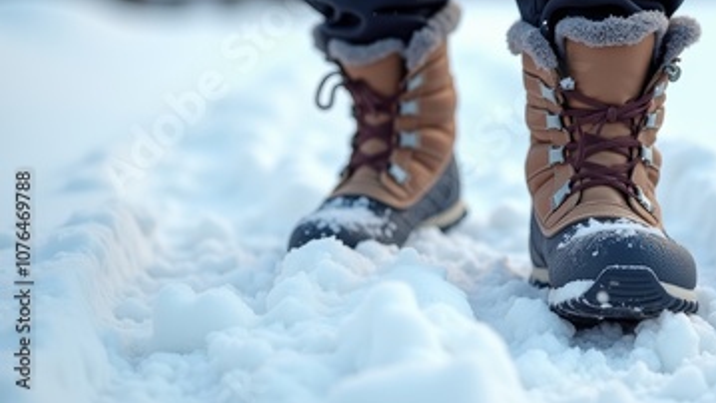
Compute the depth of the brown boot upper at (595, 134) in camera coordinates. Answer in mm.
approx. 1272 mm
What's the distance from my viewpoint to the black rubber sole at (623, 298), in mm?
approx. 1165 mm
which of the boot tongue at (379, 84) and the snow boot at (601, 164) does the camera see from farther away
the boot tongue
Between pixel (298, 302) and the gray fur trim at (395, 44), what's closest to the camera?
pixel (298, 302)
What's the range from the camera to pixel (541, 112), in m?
approx. 1.31 m
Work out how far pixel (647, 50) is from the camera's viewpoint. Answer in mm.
approx. 1265 mm
